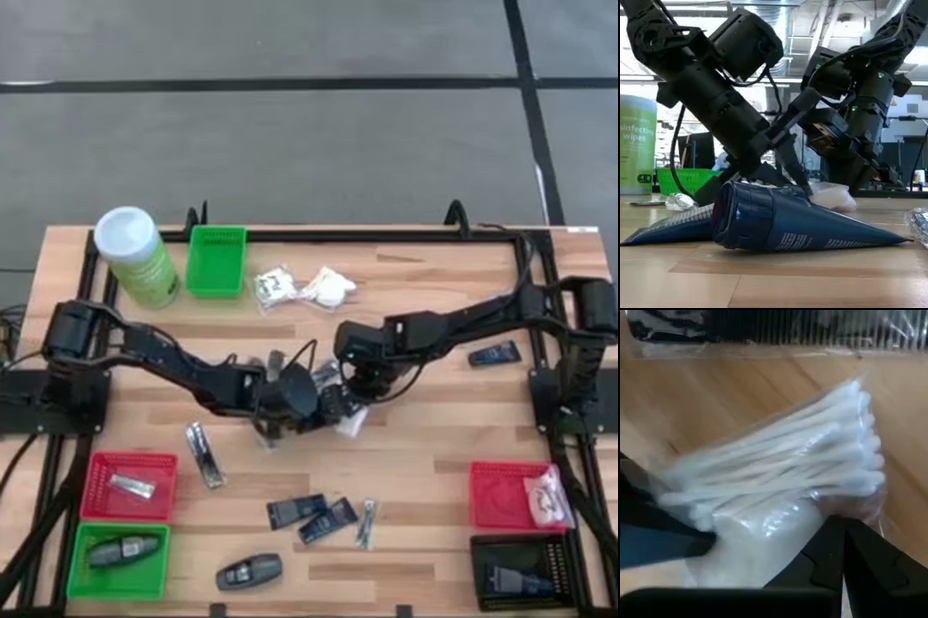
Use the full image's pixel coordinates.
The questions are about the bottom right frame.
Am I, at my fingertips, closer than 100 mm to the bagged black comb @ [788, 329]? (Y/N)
Y.
